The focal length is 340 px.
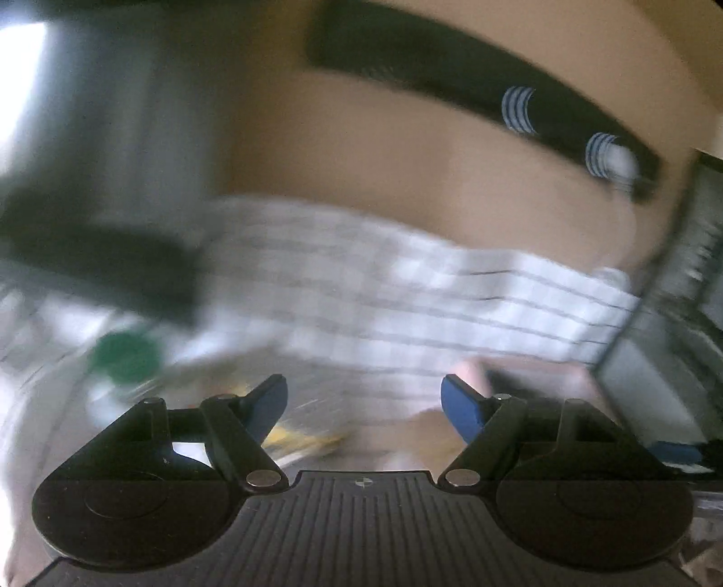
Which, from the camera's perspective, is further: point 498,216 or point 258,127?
point 498,216

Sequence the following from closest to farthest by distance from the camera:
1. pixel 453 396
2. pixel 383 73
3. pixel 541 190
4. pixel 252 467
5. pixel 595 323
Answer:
1. pixel 252 467
2. pixel 453 396
3. pixel 383 73
4. pixel 541 190
5. pixel 595 323

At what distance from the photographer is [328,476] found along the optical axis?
0.203 feet

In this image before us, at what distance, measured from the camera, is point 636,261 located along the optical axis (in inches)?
16.24

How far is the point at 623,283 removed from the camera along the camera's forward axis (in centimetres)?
37.0

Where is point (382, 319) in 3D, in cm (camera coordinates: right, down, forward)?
(2.3, 2.5, 38.2)

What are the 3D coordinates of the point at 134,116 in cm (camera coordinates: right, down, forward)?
(-15.2, -12.1, 16.3)

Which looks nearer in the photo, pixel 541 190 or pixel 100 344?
pixel 100 344

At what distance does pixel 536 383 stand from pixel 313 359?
0.914ft

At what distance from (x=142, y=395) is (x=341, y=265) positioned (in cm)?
23.4

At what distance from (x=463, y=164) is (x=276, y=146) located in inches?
7.80

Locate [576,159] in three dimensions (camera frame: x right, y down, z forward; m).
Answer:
(0.261, -0.167, 0.325)

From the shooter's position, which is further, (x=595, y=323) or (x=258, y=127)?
(x=595, y=323)

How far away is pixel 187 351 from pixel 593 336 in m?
0.534

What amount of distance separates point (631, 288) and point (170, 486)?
2.029 ft

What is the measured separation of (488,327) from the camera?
1.408ft

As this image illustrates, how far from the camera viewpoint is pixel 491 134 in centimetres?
31.8

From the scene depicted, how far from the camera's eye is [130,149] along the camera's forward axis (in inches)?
6.84

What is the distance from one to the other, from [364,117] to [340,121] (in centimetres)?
2.4

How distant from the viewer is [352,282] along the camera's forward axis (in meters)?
0.364

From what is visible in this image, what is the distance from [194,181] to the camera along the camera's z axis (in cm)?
19.2

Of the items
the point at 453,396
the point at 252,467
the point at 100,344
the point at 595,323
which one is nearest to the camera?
the point at 252,467

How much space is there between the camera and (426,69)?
0.271 metres
